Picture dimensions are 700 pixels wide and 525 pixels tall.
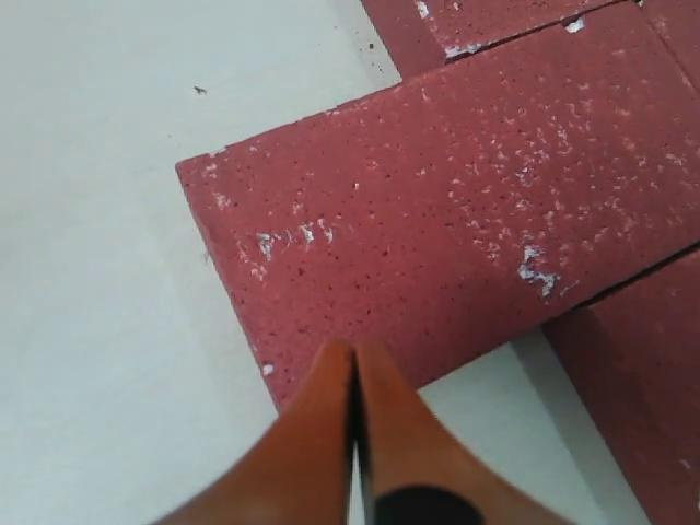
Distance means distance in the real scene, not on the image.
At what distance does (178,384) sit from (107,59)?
0.17 m

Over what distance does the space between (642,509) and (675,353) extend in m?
0.08

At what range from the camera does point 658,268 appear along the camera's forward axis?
232mm

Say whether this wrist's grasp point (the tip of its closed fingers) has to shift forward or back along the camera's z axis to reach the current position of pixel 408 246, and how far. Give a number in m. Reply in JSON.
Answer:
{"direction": "forward", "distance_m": 0.099}

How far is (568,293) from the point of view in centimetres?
22.1

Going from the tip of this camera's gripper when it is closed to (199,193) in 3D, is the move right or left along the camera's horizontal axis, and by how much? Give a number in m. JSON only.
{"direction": "left", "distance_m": 0.061}

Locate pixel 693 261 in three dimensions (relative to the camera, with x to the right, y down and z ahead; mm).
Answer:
(148, 10, 233)

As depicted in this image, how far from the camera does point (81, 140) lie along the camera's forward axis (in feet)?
0.88

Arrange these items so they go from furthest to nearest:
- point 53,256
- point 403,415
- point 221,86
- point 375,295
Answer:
point 221,86
point 53,256
point 375,295
point 403,415

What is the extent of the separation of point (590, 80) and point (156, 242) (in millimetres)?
218

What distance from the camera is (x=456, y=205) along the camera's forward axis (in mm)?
227

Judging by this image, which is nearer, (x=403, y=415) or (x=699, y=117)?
(x=403, y=415)

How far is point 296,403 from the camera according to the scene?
8.8 cm

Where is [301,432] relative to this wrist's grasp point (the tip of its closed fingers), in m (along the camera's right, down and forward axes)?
(-0.009, -0.003, -0.040)

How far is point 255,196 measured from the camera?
216 millimetres

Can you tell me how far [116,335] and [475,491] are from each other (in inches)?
8.35

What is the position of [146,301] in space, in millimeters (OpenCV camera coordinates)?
(-92, 29, 246)

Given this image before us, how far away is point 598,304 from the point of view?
223mm

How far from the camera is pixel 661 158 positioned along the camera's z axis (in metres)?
0.25

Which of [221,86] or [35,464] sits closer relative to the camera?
[35,464]

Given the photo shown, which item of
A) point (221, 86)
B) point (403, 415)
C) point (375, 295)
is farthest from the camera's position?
point (221, 86)

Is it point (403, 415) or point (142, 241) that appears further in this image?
point (142, 241)

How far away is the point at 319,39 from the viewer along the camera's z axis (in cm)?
30.5

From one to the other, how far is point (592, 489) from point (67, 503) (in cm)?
22.5

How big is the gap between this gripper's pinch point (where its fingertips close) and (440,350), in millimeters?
94

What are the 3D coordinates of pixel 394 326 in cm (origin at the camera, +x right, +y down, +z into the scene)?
(1.8, 3.4, 20.7)
